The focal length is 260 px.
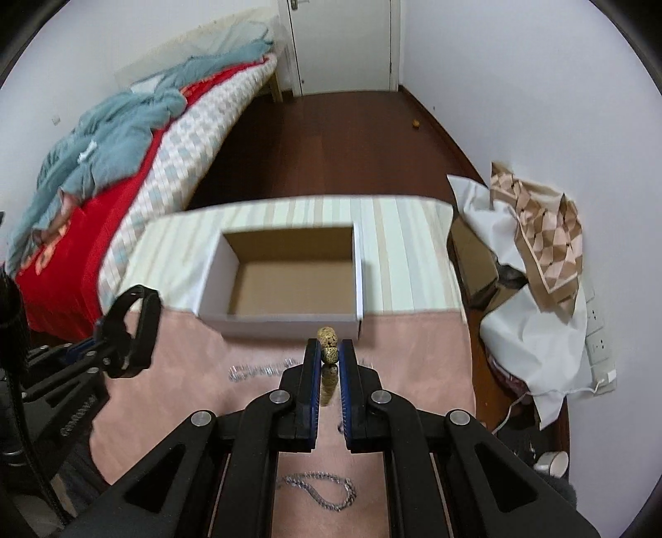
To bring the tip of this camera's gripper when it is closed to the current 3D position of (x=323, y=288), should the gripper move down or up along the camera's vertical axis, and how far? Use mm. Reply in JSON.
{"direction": "up", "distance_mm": 27}

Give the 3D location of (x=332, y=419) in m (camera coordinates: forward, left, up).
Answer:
(0.256, -0.004, -0.154)

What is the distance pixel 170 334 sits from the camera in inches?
12.51

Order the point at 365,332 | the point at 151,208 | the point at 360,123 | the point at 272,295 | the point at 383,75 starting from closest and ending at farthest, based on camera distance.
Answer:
the point at 365,332 < the point at 272,295 < the point at 151,208 < the point at 360,123 < the point at 383,75

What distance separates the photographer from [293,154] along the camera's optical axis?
4.233ft

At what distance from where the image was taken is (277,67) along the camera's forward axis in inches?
61.58

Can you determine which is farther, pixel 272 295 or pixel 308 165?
pixel 308 165

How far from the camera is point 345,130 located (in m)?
1.402

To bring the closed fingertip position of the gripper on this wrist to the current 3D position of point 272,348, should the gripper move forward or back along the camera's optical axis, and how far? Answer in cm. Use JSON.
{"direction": "forward", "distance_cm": 17.4}

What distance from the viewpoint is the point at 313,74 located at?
166.8 centimetres

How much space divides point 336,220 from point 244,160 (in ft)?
3.935

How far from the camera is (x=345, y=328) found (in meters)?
0.264

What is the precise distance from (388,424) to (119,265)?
21.12 inches

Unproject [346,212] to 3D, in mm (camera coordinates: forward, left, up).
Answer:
(407, -30, 113)

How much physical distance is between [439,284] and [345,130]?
142.5 cm

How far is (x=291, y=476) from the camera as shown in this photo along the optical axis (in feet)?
0.727

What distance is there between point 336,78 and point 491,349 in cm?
229.2

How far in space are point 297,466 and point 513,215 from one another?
0.860 metres

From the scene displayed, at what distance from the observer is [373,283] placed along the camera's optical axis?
338 mm

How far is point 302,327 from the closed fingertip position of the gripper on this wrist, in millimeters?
140

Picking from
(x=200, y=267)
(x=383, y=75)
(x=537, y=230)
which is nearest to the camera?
(x=200, y=267)

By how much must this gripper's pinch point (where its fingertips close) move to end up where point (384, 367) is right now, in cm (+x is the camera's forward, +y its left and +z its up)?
(15.2, -6.4, -6.4)

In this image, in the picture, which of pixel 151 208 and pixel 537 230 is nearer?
pixel 151 208

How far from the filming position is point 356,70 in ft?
5.366

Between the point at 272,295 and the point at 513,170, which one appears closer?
the point at 272,295

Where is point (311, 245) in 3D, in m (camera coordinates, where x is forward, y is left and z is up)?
(0.336, 0.023, 0.047)

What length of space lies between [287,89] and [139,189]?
77.64 inches
